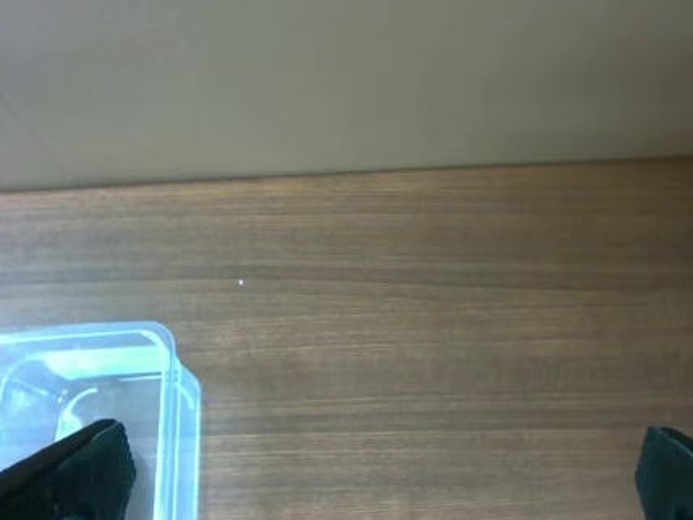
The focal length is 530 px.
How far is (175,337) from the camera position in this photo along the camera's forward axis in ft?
1.471

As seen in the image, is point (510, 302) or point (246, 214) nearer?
point (510, 302)

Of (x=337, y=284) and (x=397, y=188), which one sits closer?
(x=337, y=284)

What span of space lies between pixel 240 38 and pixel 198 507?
0.336 metres

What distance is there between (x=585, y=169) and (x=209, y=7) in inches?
14.70

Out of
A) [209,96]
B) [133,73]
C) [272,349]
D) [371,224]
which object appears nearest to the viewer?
[133,73]

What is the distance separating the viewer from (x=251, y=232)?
0.489m

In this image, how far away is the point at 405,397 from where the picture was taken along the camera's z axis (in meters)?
0.421

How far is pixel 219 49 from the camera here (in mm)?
369

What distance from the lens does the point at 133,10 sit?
0.336 metres

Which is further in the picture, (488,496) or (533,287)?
(533,287)

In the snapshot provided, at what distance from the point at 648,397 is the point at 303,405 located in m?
0.281

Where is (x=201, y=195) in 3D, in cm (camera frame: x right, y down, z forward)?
(-13.6, -6.1, 50.6)

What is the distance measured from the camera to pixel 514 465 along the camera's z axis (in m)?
0.396

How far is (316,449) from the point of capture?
16.02 inches

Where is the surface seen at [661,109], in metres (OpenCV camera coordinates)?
(0.278, -0.133, 0.441)

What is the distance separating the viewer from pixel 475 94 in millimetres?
419

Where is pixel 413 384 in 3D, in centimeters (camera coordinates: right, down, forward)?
(5.5, 10.1, 42.5)

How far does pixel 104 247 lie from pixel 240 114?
0.178 meters

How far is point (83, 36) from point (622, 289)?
464 mm

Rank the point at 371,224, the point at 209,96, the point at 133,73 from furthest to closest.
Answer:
the point at 371,224, the point at 209,96, the point at 133,73

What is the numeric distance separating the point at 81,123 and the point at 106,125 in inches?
0.71

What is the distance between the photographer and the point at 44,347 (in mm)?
360
